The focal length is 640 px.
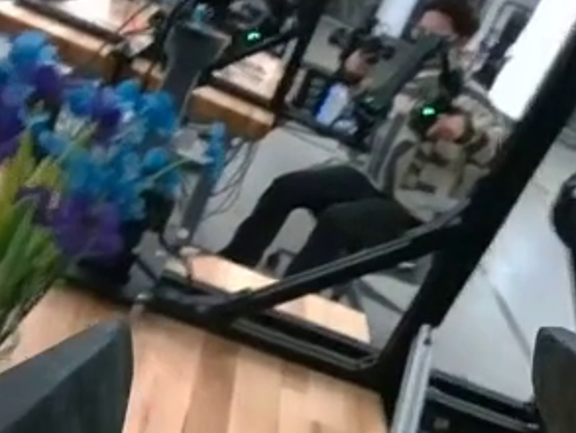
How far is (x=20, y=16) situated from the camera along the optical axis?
1.647m

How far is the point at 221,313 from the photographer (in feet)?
2.454

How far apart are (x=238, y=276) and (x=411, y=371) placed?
0.279m

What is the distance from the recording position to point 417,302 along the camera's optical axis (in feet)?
2.393

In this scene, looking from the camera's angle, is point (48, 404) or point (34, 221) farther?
point (34, 221)

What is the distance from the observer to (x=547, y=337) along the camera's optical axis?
105 millimetres

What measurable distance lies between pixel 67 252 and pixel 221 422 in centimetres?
33.7

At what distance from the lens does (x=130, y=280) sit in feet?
2.391

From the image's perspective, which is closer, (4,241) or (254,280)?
(4,241)

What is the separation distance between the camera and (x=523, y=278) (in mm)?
3828

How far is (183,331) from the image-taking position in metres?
0.729

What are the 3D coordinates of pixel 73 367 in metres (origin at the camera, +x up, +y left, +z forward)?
(-0.020, 0.028, 0.083)

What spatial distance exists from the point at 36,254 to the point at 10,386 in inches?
10.62

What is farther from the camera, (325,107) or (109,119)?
(325,107)

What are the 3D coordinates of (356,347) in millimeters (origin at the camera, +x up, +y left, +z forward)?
(-168, -88, 809)

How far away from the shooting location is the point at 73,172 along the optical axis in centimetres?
33.4

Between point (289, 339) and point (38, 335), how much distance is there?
29.6 cm
